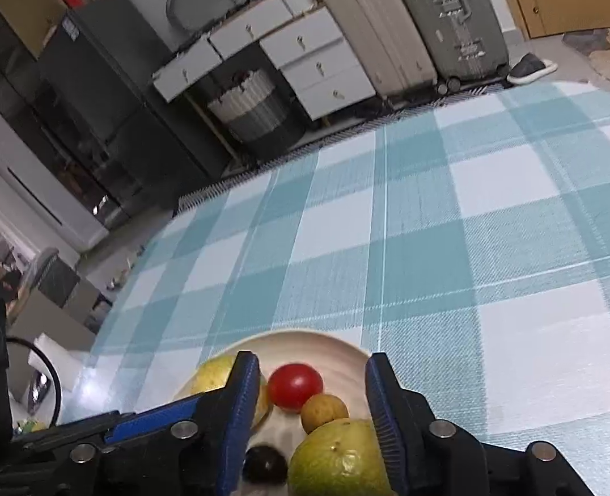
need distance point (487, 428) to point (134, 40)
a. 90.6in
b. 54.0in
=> a.
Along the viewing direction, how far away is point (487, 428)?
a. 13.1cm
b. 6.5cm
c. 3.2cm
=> a.
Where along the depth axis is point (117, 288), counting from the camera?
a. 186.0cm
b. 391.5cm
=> a.
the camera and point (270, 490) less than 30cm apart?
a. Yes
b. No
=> a.
